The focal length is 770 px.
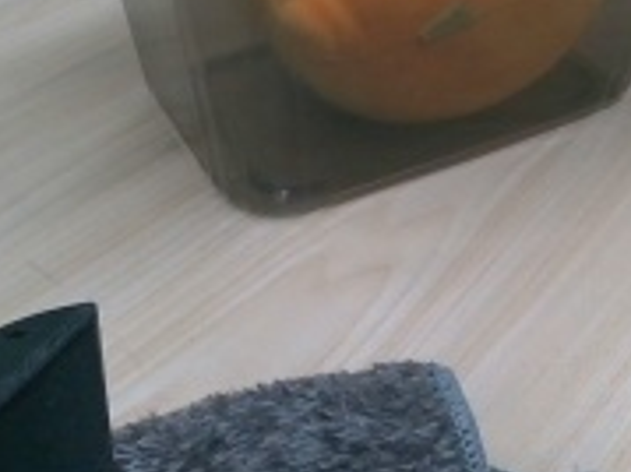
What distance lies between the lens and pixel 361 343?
246 millimetres

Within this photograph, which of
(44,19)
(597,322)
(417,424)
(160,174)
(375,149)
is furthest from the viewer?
(44,19)

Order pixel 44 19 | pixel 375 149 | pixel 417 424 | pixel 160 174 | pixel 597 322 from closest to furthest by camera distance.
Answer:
pixel 417 424 < pixel 597 322 < pixel 375 149 < pixel 160 174 < pixel 44 19

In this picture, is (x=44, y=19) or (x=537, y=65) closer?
(x=537, y=65)

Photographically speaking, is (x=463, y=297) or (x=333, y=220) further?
(x=333, y=220)

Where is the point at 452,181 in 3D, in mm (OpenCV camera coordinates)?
(55, -21, 305)

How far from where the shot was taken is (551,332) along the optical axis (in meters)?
0.245

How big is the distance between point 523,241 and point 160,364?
0.136 metres

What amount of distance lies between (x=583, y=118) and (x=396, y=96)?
106 millimetres

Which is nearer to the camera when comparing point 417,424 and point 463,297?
point 417,424

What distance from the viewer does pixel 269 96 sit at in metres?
0.255

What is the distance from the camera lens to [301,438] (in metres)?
0.157

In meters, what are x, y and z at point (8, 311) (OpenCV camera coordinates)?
(-0.101, 0.026, 0.260)

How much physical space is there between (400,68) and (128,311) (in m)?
0.123

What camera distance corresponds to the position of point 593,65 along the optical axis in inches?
12.27

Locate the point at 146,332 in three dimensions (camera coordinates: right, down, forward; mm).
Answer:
(-55, 32, 251)

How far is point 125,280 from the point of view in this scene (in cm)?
26.9

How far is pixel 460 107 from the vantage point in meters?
0.290

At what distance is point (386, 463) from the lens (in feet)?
0.482

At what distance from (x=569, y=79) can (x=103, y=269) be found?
0.645ft

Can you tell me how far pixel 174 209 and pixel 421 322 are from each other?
10.6 cm

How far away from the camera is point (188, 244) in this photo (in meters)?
0.281

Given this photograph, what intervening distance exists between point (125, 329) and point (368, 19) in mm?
127
